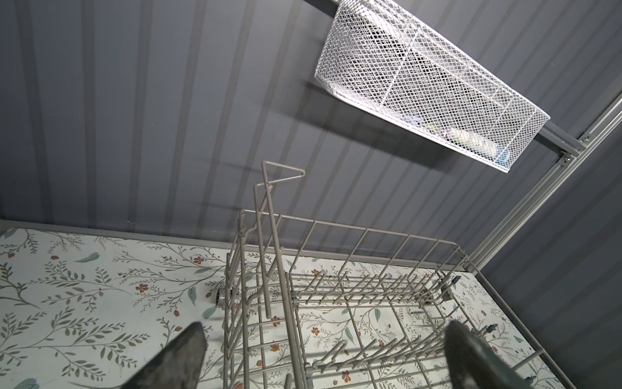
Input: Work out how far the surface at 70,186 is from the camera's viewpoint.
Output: 423mm.
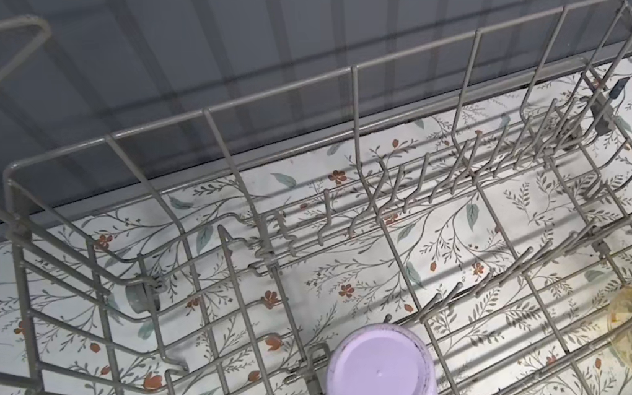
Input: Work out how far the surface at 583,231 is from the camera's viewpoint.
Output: 384mm.
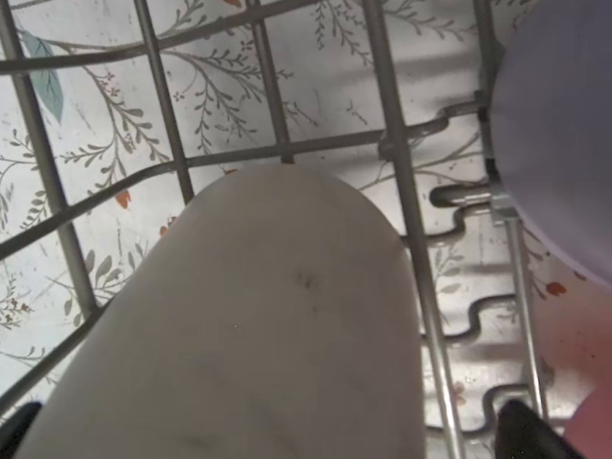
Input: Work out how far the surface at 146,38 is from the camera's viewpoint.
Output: 151mm.
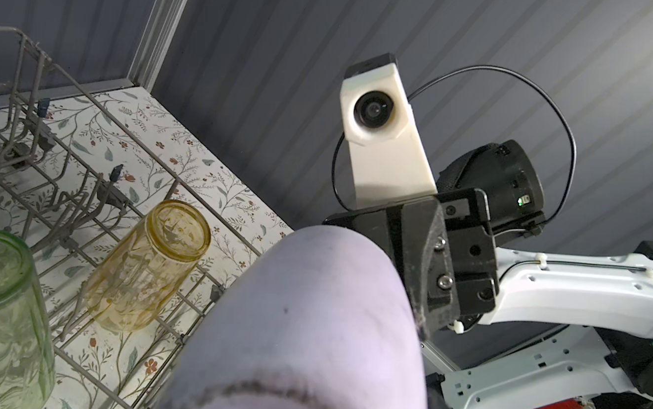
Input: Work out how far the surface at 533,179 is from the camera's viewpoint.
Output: 246mm.
